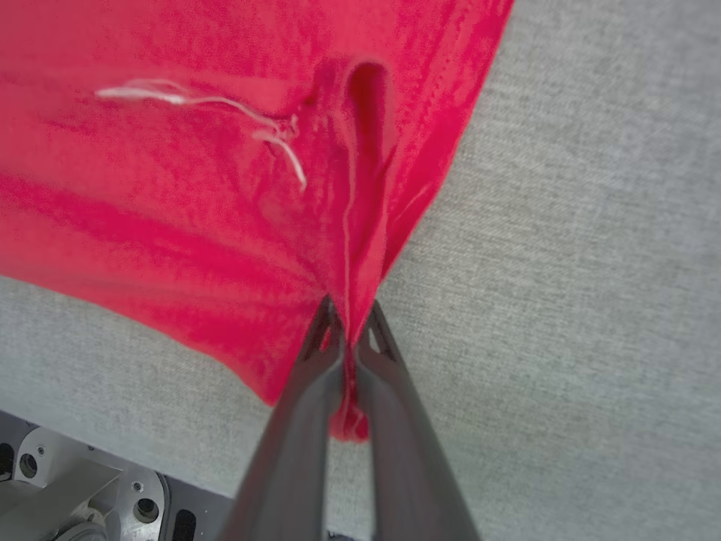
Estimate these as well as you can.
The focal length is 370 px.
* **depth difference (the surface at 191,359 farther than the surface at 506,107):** 0.9 inches
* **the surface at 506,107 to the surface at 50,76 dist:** 5.3 inches
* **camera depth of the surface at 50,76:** 4.1 inches
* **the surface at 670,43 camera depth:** 3.8 inches
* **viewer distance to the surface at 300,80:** 3.9 inches
